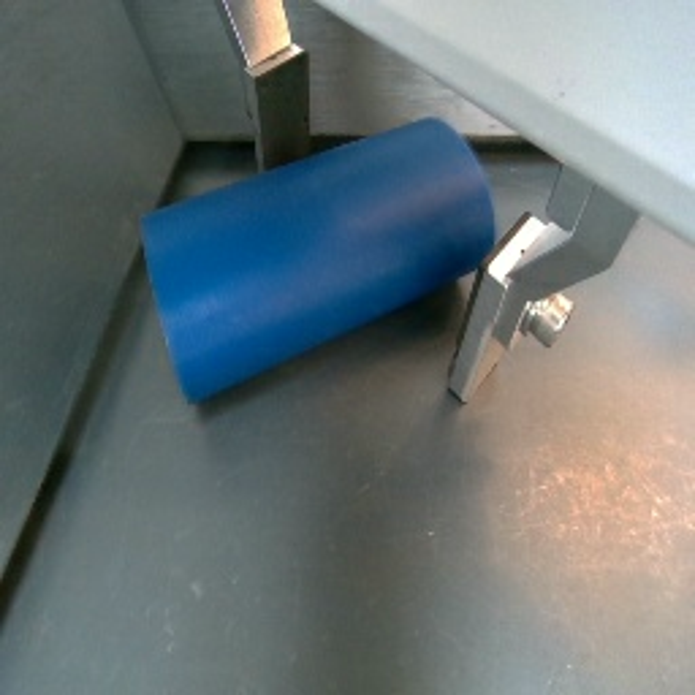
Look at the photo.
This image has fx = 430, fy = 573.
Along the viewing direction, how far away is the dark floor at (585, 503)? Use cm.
Depth: 11.2 centimetres.
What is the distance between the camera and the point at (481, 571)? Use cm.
Around 10.3 centimetres.
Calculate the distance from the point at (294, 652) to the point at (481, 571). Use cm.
About 4.7 centimetres, straight-line.
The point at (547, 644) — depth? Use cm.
The camera is 9.5 centimetres from the point at (547, 644).
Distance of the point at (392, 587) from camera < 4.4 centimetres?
No.
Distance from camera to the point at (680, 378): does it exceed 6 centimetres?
Yes.
